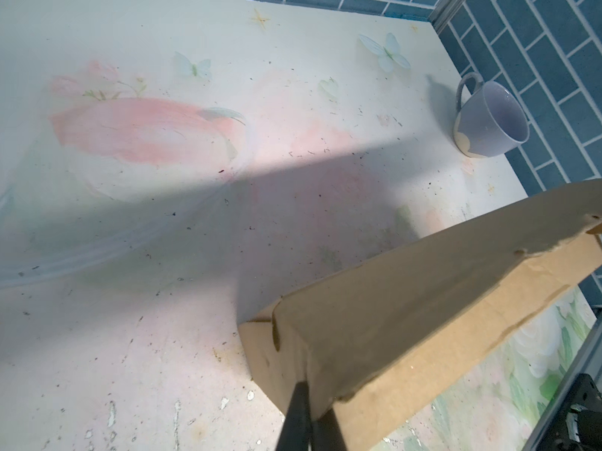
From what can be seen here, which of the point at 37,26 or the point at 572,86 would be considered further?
the point at 572,86

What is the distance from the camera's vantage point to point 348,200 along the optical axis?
349 mm

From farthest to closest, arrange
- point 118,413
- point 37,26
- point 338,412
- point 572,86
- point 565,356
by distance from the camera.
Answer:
1. point 572,86
2. point 565,356
3. point 37,26
4. point 118,413
5. point 338,412

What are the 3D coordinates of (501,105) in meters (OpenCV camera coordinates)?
(0.371, -0.205, 0.476)

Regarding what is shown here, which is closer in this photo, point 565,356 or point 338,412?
point 338,412

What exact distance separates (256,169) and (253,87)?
11.9 centimetres

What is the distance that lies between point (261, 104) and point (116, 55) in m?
0.160

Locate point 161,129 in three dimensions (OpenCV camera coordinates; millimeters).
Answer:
(-150, -96, 287)

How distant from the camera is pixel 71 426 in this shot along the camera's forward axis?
17.9 centimetres

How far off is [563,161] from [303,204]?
0.601 metres

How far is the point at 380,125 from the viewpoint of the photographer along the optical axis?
430mm

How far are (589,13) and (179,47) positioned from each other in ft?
2.273

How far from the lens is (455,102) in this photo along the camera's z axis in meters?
0.551

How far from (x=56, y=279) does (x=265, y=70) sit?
0.330m

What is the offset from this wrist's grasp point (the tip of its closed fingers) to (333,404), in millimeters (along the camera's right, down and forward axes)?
(8, -9, -19)

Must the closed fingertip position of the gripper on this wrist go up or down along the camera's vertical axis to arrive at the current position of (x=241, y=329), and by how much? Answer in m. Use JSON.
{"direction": "down", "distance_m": 0.033}

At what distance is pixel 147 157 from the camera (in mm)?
270

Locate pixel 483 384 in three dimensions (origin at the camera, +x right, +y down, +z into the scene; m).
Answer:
(0.253, 0.205, 0.327)

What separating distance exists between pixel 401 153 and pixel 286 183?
8.76 inches

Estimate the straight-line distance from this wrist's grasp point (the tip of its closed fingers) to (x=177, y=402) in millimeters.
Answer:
176

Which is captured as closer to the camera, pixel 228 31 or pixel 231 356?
pixel 231 356

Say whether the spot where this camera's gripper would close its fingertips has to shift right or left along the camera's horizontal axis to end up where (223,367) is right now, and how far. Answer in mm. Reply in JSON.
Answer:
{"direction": "left", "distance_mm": 73}

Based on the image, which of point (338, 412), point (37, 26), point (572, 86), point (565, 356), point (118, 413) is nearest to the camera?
point (338, 412)

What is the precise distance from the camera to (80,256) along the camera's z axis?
0.219m

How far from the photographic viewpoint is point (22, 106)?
9.68 inches

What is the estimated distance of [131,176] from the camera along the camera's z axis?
257 millimetres

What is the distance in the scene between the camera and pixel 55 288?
20.6cm
